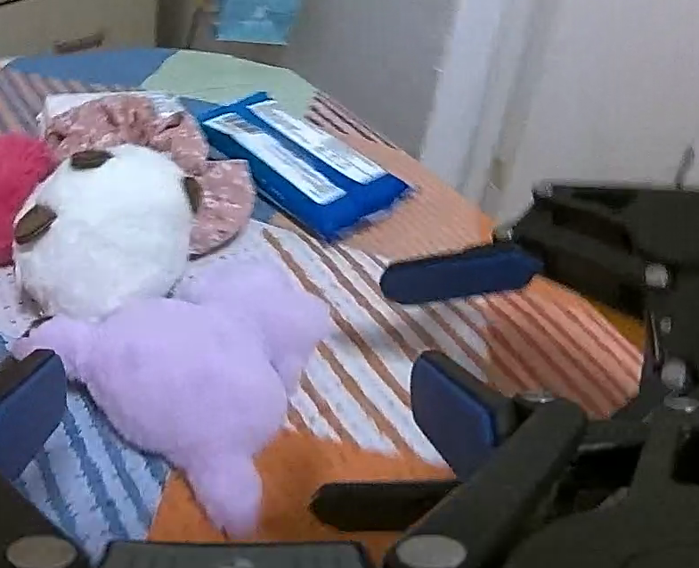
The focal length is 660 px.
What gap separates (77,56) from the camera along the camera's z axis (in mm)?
478

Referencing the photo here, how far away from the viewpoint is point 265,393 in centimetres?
24.6

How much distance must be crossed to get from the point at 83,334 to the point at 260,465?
8.3 centimetres

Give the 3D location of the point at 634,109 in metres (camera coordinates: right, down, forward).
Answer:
(0.503, -0.282, 1.050)

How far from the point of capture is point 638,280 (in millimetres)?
190

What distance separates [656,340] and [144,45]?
119.2 centimetres

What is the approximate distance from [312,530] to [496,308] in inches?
6.31

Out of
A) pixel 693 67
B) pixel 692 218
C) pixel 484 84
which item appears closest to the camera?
pixel 692 218

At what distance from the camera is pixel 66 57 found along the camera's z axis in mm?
475

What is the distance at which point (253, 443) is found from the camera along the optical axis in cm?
23.9

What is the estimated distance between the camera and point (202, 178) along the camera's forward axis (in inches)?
13.01

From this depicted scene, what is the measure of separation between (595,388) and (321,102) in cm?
29.1

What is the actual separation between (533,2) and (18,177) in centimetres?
66.9

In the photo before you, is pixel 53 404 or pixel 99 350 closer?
pixel 53 404

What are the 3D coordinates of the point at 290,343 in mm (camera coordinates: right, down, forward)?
(-24, 25, 274)

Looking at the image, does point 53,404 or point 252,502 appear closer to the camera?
point 53,404

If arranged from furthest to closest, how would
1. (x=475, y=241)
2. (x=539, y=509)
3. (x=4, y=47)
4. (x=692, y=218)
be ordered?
(x=4, y=47) → (x=475, y=241) → (x=692, y=218) → (x=539, y=509)

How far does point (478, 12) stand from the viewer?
70.1 centimetres

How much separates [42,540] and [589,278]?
0.604 feet

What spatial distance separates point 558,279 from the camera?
218 mm

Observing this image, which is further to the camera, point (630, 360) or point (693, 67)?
point (693, 67)

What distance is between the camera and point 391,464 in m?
0.259

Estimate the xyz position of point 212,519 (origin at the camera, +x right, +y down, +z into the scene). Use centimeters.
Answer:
(-4.6, 8.5, 22.4)
